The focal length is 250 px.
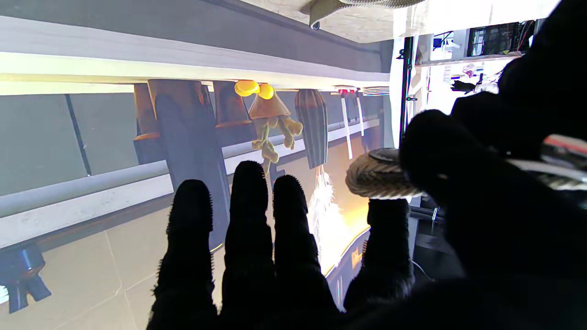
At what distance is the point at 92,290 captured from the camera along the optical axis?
26.5 cm

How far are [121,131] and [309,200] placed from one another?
16.48 inches

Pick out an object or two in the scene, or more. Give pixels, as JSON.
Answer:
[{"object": "small tight coil", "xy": [379, 177]}]

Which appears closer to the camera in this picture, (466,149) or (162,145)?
(466,149)

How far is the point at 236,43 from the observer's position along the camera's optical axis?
425 millimetres

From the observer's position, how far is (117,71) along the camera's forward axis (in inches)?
11.19

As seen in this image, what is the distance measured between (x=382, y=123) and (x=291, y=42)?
2.043 ft

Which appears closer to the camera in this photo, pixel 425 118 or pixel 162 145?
pixel 425 118

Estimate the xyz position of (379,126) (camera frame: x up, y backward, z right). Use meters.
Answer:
(0.155, -1.003, 0.345)

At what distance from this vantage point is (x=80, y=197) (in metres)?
0.258

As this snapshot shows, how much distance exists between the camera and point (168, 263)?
0.098 m

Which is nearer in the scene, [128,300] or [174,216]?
[174,216]

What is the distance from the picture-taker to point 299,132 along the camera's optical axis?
56.6cm

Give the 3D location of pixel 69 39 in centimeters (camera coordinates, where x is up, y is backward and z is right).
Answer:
(12.8, -25.1, -22.8)

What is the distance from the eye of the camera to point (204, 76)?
37.3cm

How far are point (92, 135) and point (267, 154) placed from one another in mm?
272

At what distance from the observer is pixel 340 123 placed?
0.733 m

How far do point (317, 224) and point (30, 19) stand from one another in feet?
1.940
